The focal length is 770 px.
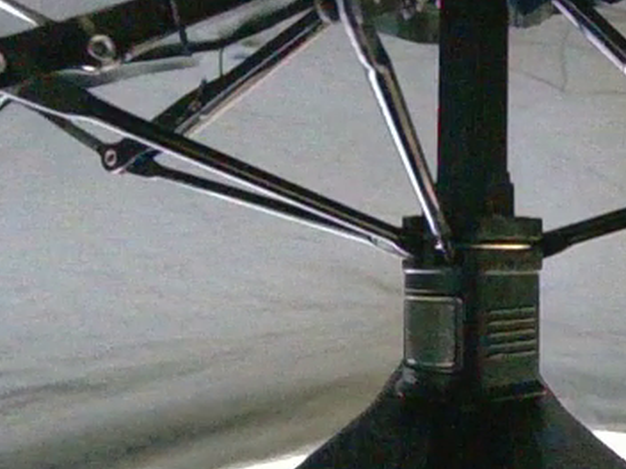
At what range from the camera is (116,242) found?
0.225 metres

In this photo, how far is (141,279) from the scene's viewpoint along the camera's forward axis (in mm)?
235

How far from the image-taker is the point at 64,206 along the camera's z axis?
0.218 m

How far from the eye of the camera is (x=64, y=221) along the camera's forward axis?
222 millimetres

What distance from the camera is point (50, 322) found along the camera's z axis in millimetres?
252

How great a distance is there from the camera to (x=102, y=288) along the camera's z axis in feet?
0.785
